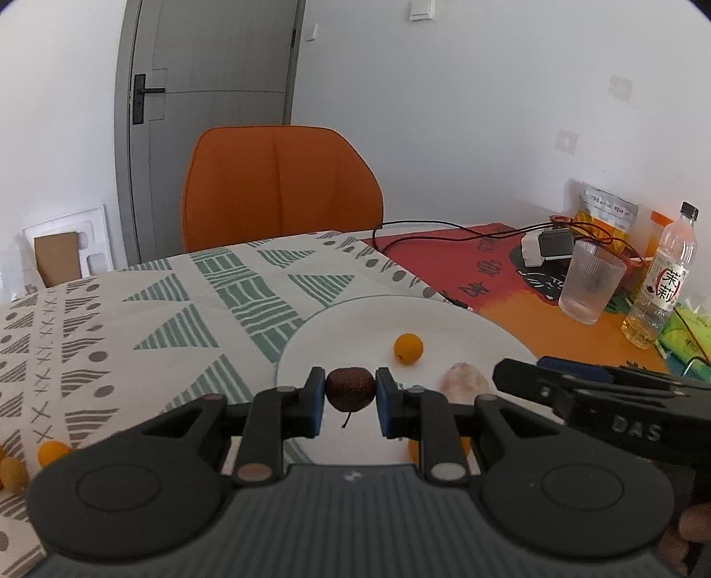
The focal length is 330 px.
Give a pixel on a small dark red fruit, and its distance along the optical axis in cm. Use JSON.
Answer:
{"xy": [350, 389], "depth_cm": 13.0}

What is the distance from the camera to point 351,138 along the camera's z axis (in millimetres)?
1188

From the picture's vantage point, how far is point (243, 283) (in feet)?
1.148

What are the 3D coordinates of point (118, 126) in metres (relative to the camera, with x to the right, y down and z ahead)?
(-1.012, -0.736, 1.015)

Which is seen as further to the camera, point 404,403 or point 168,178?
point 168,178

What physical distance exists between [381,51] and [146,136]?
1.047 metres

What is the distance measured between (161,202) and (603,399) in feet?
5.405

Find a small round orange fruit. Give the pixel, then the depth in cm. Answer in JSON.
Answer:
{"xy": [408, 348], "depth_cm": 26.2}

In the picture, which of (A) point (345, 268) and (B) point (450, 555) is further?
(A) point (345, 268)

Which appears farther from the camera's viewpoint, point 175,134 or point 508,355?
point 175,134

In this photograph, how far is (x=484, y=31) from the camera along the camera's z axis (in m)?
0.625

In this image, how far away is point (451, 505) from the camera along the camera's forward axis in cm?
4.9

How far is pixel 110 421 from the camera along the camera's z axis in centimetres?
17.3

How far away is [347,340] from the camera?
0.862 feet

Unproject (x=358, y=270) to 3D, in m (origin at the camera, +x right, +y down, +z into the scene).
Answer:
(0.006, -0.033, 0.410)

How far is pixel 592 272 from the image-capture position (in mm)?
358

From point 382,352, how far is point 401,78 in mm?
1006

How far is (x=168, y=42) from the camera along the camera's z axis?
37.10 inches

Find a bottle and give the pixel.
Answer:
(662, 280)

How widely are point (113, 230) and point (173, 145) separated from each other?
1.592 feet

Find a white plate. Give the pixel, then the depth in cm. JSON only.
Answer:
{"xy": [356, 320], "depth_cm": 27.4}
